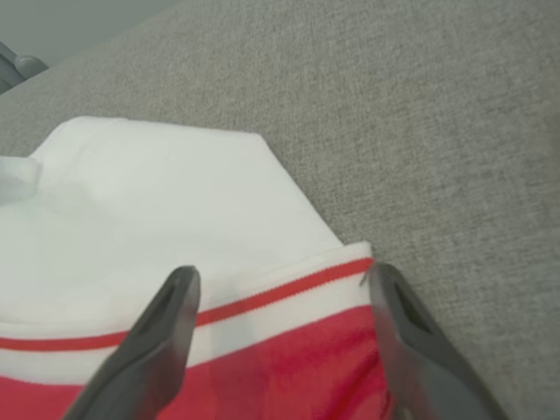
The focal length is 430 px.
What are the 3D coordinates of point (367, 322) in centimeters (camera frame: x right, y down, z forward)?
(2.1, 2.7, 10.2)

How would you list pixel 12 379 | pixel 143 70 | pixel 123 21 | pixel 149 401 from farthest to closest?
pixel 123 21, pixel 143 70, pixel 12 379, pixel 149 401

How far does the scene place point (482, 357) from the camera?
0.296ft

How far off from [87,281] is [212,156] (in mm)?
58

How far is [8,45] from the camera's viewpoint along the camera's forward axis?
550 mm

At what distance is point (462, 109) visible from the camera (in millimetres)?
120

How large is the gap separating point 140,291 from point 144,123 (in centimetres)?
7.1

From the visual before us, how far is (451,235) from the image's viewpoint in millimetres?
104

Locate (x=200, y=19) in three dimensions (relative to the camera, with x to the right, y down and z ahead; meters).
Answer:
(-0.036, -0.086, 0.200)

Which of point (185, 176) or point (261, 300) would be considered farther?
point (185, 176)

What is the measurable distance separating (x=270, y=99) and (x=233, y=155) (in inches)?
0.98

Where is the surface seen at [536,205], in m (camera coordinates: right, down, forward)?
(0.059, -0.001, 0.101)

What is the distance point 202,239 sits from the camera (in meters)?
0.131

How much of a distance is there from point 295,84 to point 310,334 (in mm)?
87

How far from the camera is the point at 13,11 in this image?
50.9 cm

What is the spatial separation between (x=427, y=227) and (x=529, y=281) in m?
0.025

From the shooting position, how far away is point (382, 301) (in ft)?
0.289

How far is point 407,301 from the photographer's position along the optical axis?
8.7cm

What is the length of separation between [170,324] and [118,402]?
18mm

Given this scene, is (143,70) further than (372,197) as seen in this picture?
Yes

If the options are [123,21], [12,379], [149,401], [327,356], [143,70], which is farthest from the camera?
[123,21]

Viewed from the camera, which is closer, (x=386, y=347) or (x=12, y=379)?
(x=386, y=347)

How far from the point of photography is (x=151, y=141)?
15.8 centimetres
